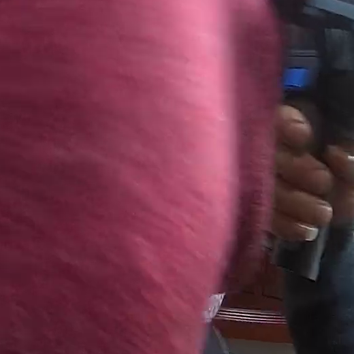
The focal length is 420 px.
Between the point at (x=234, y=343) and the point at (x=321, y=135), the one lying at greater depth is the point at (x=234, y=343).
The point at (x=321, y=135) lies at a distance from the point at (x=328, y=4) of about 9 cm.
The camera sees the point at (x=315, y=0) at a depth of 16 cm.
The camera's distance to the point at (x=328, y=4) comes out to 16 cm.
From the lens, the point at (x=242, y=342) is about 120 cm away.
A string stretched from the point at (x=242, y=342) to the point at (x=315, y=0) would measure 119 cm.
